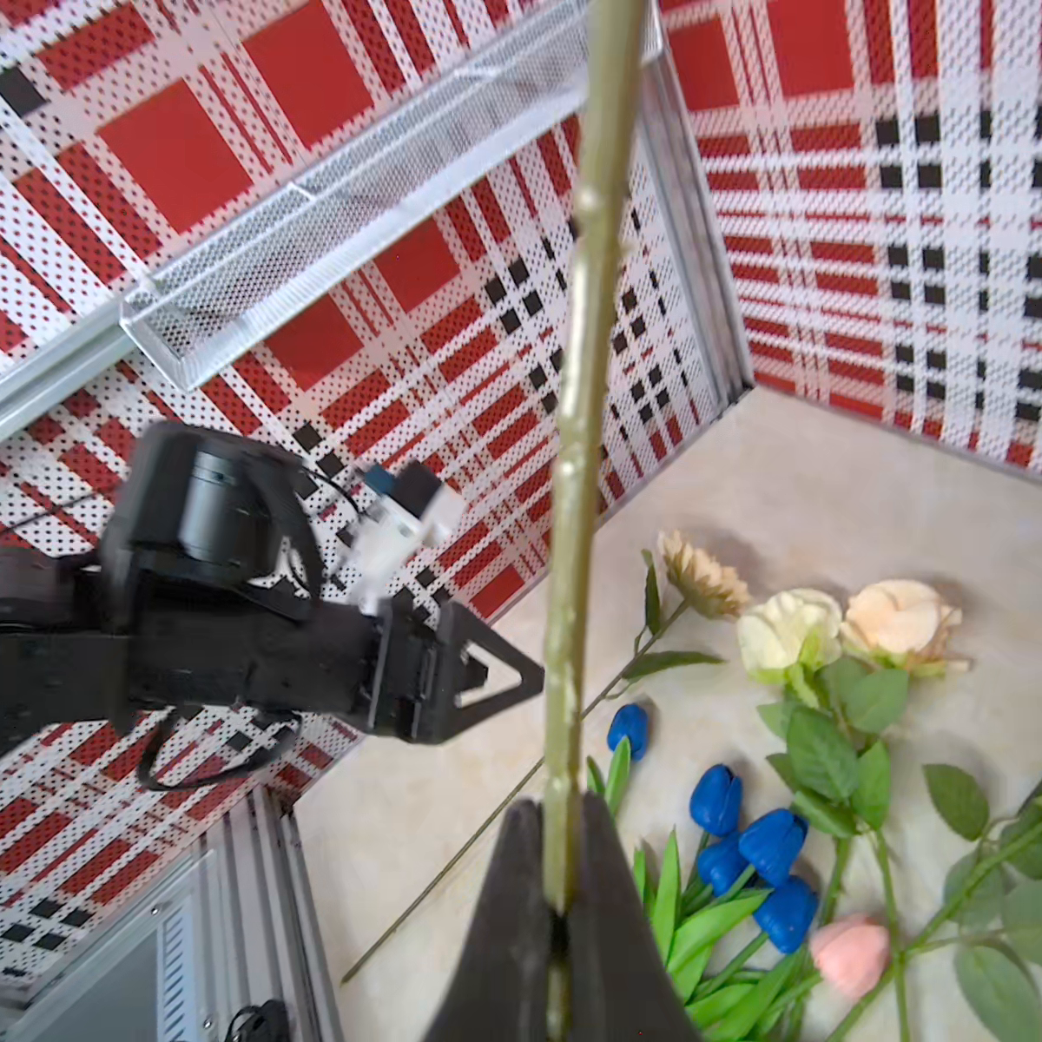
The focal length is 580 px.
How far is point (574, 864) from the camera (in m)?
0.073
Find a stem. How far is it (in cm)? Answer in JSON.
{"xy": [681, 610], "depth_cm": 56.9}
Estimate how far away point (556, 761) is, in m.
0.067
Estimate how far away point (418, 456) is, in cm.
61.3
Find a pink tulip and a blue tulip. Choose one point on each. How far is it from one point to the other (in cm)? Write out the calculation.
Pink tulip: at (849, 946), depth ≈ 33.8 cm
Blue tulip: at (774, 840), depth ≈ 37.1 cm
Difference across the image ≈ 5.0 cm
Depth difference = 37.1 − 33.8 = 3.3 cm
Distance = √(difference across the image² + depth difference²) = √(5.0² + 3.3²) = 6.0 cm
